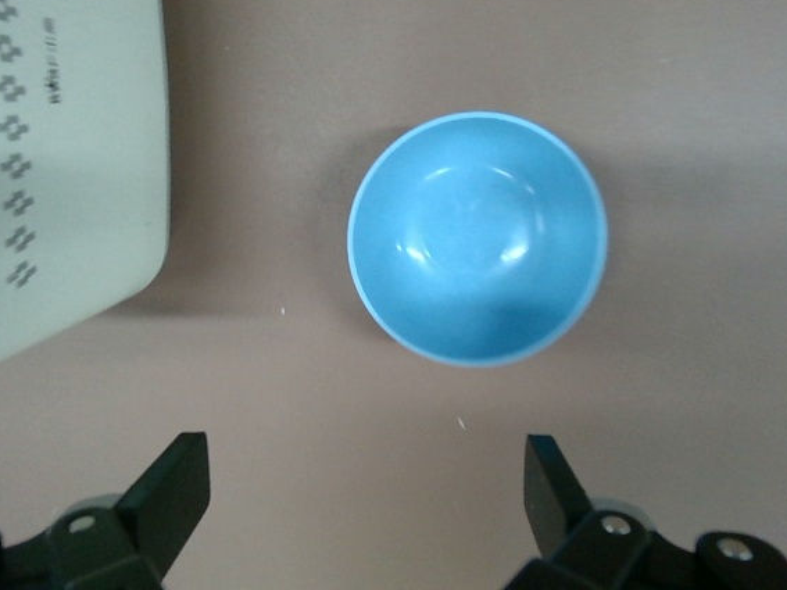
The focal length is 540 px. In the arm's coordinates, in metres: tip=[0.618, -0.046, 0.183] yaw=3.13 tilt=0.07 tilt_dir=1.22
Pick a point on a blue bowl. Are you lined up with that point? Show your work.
Blue bowl: pixel (476, 242)
Spot straight below the gripper: (386, 339)
Offset right in the picture ≈ 0.052 m
Offset up in the picture ≈ 0.049 m
Picture right, in the arm's axes = (cos(yaw), sin(yaw)) = (cos(3.13), sin(3.13)) = (-1.000, 0.012)
Picture up, in the arm's axes = (-sin(yaw), cos(yaw)) = (-0.012, -1.000)
Move = offset right × picture right + offset up × picture up = 0.052 × (-1.000, 0.012) + 0.049 × (-0.012, -1.000) = (-0.053, -0.048) m
Target = tip + move = (0.618, -0.046) + (-0.053, -0.048) = (0.565, -0.094) m
Length of the move = √((-0.053)² + (-0.048)²) = 0.072 m
Lined up (within 0.02 m)? 0.072 ≥ 0.02, so no
